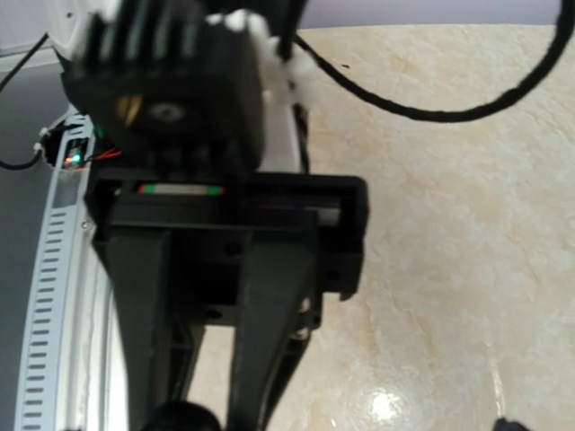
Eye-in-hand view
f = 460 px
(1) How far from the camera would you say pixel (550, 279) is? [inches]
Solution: 16.1 in
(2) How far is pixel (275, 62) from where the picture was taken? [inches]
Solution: 4.5 in
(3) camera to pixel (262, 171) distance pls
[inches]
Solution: 6.2 in
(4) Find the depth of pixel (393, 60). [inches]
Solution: 22.9 in
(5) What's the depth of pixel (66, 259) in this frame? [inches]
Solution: 17.0 in
